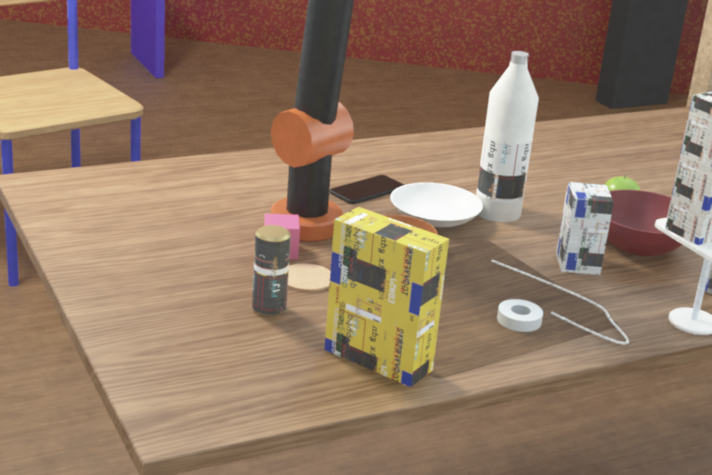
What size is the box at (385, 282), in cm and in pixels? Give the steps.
Real size ~ 22.1 cm
Edges: (374, 371), (393, 219)
Apparent size = sqrt((393 - 374)**2 + (371 - 219)**2) = 153 px
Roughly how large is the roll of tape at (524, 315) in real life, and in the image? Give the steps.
Real size ~ 6.8 cm
Edges: (497, 312), (542, 318)
Apparent size = sqrt((542 - 497)**2 + (318 - 312)**2) = 45 px
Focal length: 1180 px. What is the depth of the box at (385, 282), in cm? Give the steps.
Depth = focal length * real size / apparent size = 1180 * 22.1 / 153 = 170.4 cm
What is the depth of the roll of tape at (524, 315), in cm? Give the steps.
Depth = focal length * real size / apparent size = 1180 * 6.8 / 45 = 178.3 cm
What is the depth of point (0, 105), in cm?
323.0
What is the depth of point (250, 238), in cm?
205.2
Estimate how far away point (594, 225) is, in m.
1.99
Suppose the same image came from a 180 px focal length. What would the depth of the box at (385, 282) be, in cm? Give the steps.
Depth = focal length * real size / apparent size = 180 * 22.1 / 153 = 26.0 cm
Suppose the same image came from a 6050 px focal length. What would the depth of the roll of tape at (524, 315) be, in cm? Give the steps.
Depth = focal length * real size / apparent size = 6050 * 6.8 / 45 = 914.2 cm
